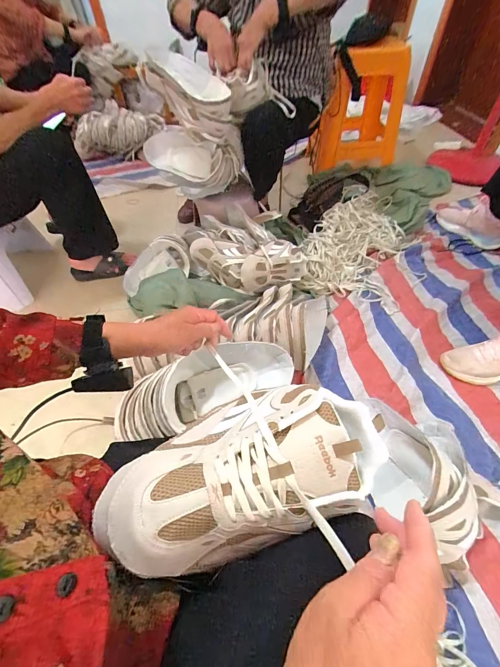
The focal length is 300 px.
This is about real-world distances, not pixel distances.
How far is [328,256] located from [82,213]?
2.620 ft

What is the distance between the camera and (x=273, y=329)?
687 millimetres

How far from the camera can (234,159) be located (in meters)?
0.916

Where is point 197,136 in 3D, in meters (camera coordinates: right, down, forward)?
(-0.143, -0.539, 0.823)

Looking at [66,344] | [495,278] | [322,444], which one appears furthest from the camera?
[495,278]

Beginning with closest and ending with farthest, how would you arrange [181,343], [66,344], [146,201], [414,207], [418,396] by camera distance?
1. [66,344]
2. [181,343]
3. [418,396]
4. [414,207]
5. [146,201]

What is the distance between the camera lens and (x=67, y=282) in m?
1.258

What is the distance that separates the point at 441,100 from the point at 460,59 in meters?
0.213

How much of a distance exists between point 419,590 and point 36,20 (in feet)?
6.801

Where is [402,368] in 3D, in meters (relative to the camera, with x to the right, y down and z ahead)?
(0.400, 0.092, 0.788)

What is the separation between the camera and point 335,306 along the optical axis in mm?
944

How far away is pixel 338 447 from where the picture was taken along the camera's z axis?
281 mm

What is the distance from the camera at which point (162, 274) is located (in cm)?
88.6

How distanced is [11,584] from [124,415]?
0.477 meters

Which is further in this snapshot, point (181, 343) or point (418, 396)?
point (418, 396)

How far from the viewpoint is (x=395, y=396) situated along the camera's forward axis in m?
0.751

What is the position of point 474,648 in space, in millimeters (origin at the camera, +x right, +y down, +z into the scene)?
(352, 494, 472)

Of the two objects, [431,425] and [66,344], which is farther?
[431,425]

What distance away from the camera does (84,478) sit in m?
0.332

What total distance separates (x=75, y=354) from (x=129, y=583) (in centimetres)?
23.6

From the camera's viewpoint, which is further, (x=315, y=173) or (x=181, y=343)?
(x=315, y=173)

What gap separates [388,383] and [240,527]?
2.034 feet

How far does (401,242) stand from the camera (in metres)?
1.077
